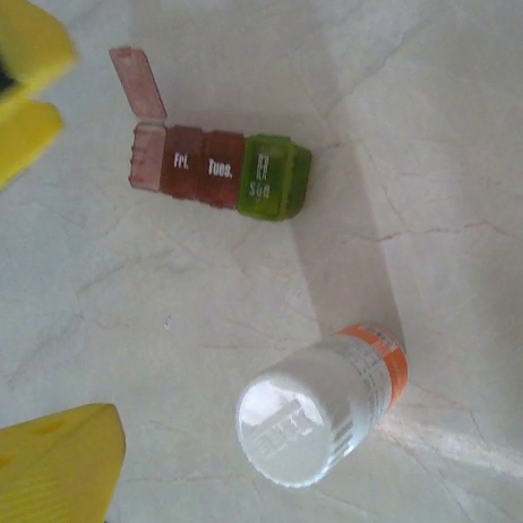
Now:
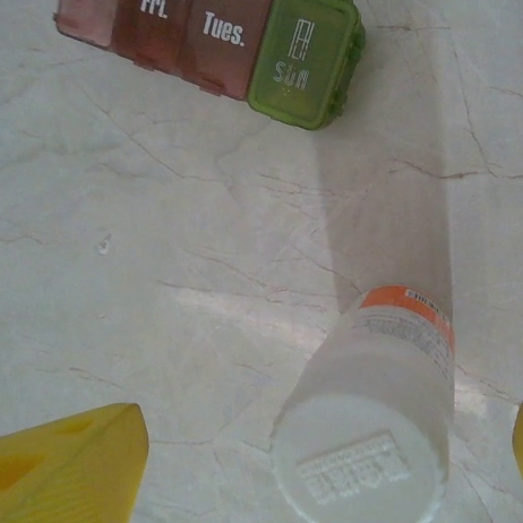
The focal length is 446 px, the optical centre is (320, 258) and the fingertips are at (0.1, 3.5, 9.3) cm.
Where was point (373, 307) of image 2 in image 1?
[328, 337]
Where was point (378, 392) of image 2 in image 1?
[291, 376]
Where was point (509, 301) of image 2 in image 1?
[444, 326]
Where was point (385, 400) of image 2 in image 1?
[293, 379]
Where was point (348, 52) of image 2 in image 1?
[292, 169]
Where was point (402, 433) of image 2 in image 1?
[305, 399]
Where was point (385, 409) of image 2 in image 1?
[293, 384]
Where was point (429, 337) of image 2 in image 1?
[355, 350]
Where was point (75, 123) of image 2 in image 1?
[145, 241]
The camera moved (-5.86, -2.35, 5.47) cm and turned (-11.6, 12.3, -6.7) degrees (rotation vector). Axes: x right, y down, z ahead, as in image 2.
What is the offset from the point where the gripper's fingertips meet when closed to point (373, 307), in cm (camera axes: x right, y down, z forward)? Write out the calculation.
Match in image 1: (328, 337)
Lens distortion: small
Without the rotation = (328, 337) rotated by (11.6, -12.3, 6.7) degrees = (228, 241)
Disparity in x = 228 - 373 = -145 px
Pixels from centre = 228 - 320 = -92 px
Depth = (focal length · move right - pixels from centre · move ahead) / disparity = (446 · (-5.86) - (-92) · 5.47) / (-145) = (-2613.56 - (-503.24)) / (-145) = -2110.32 / (-145) = 14.6 cm
Right of the camera = (x - centre x) · depth / focal length = (373 - 320) · 14.6 / 446 = 1.7 cm
Down from the camera = (y - centre y) · depth / focal length = (307 - 258) · 14.6 / 446 = 1.6 cm
Offset = (right, down, depth) - fingertips = (1.7, 1.6, 14.6) - (0.1, 3.5, 9.3) = (1.6, -1.9, 5.3) cm
Would the fingertips close on that exact spot? no
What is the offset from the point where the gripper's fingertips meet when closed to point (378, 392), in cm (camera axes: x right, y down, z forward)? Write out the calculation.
Match in image 1: (291, 376)
Lens distortion: small
Without the rotation = (291, 376) rotated by (11.6, -12.3, 6.7) degrees = (186, 276)
Disparity in x = 186 - 378 = -192 px
Pixels from centre = 186 - 320 = -134 px
Depth = (focal length · move right - pixels from centre · move ahead) / disparity = (446 · (-5.86) - (-134) · 5.47) / (-192) = (-2613.56 - (-732.98)) / (-192) = -1880.58 / (-192) = 9.8 cm
Right of the camera = (x - centre x) · depth / focal length = (378 - 320) · 9.8 / 446 = 1.3 cm
Down from the camera = (y - centre y) · depth / focal length = (392 - 258) · 9.8 / 446 = 2.9 cm
Offset = (right, down, depth) - fingertips = (1.3, 2.9, 9.8) - (0.1, 3.5, 9.3) = (1.2, -0.6, 0.5) cm
Would the fingertips close on that exact spot? maybe
